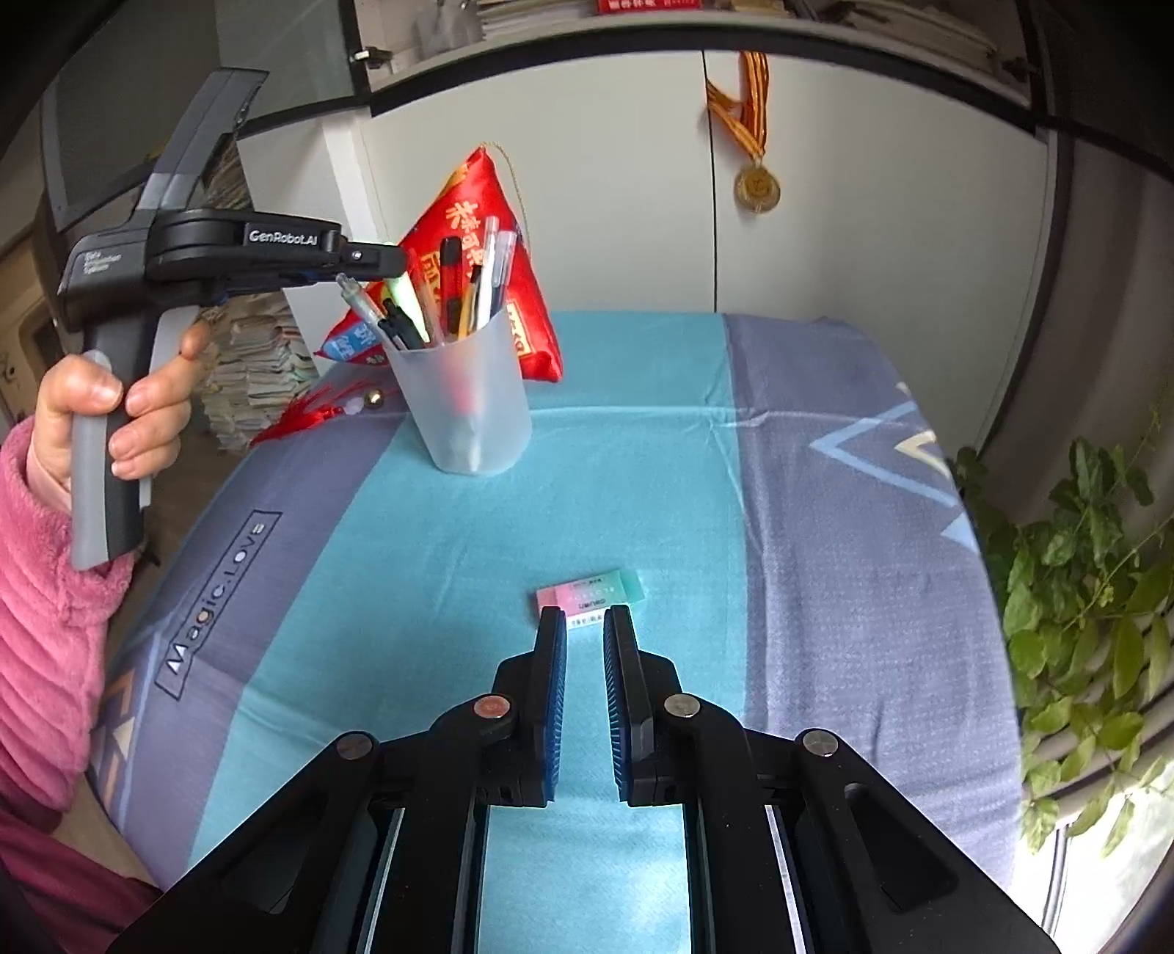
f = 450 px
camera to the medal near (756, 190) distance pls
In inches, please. 17.3 inches
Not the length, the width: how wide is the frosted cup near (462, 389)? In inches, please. 2.7 inches
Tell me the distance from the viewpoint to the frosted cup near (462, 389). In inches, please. 9.3 inches
